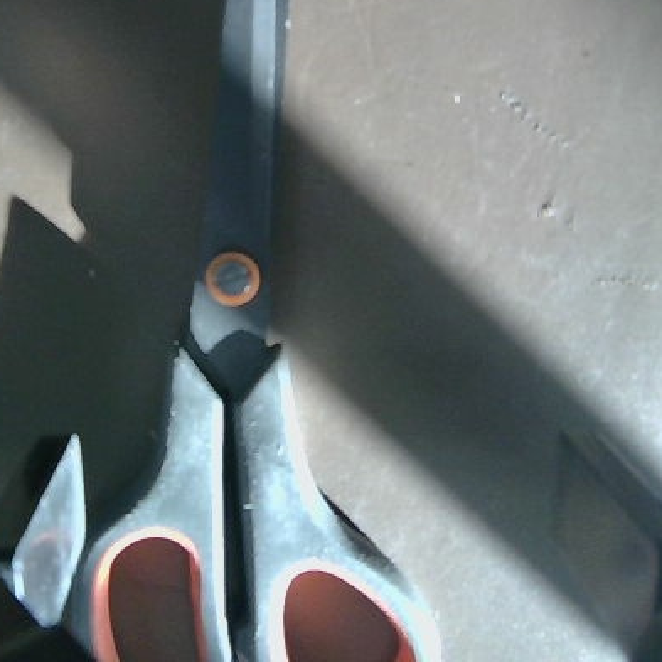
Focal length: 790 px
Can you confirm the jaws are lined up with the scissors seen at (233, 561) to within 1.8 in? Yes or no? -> Yes.
